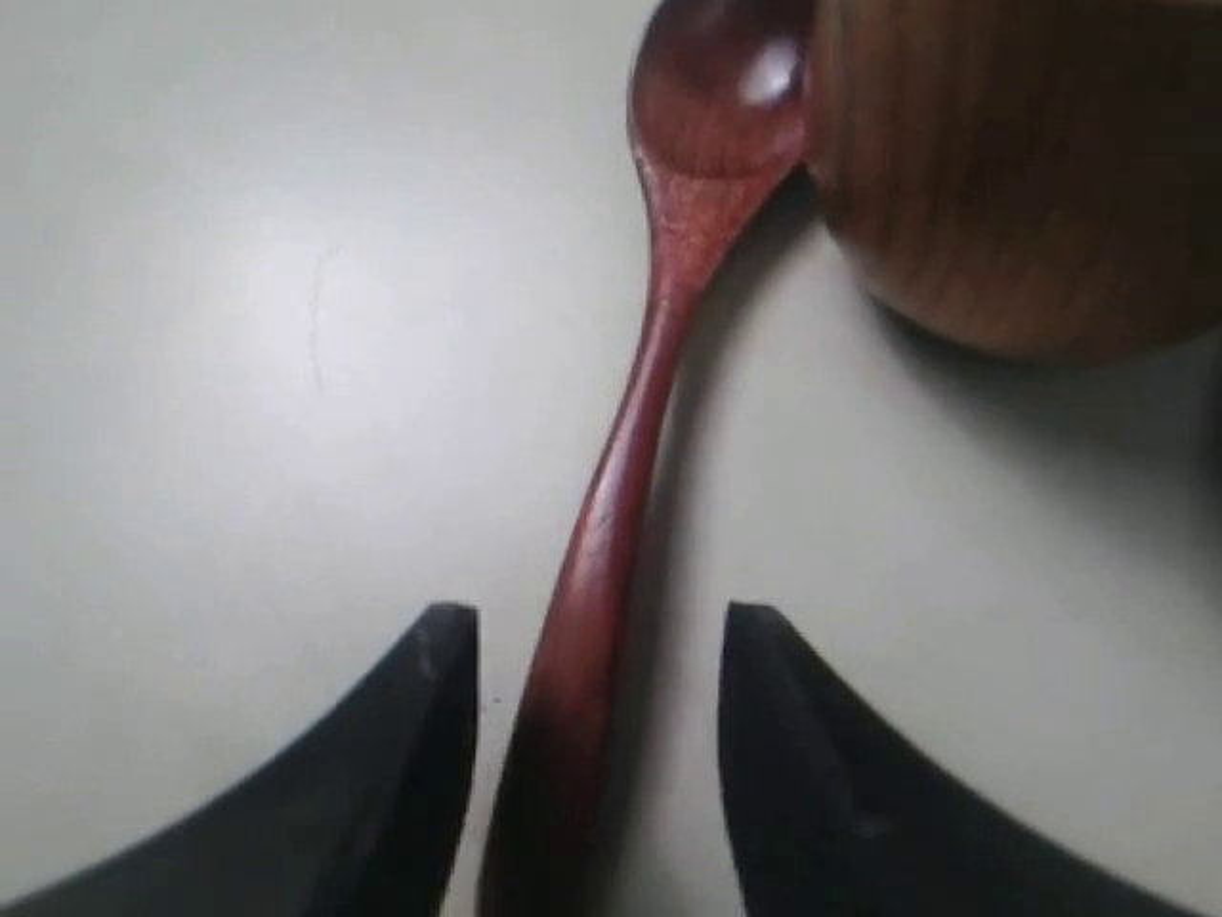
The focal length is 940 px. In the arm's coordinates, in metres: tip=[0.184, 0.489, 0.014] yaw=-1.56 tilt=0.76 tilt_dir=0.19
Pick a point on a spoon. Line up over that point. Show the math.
Spoon: at (715, 104)
Spot straight below the gripper: (615, 680)
Gap right in the image ≈ 0.017 m
Gap up in the image ≈ 0.106 m
Image right, in the arm's axes = (cos(yaw), sin(yaw)) = (cos(-1.56), sin(-1.56)) = (0.011, -1.000)
Image up, in the arm's axes = (-sin(yaw), cos(yaw)) = (1.000, 0.011)
Move = gap right * image right + gap up * image up = 0.017 * (0.011, -1.000) + 0.106 * (1.000, 0.011) = (0.106, -0.016) m
Goal = tip + move = (0.184, 0.489) + (0.106, -0.016) = (0.290, 0.473) m
Distance to move = sqrt(0.106^2 + (-0.016)^2) = 0.107 m
Already lined up (within 0.02 m)? 0.107 >= 0.02, so no
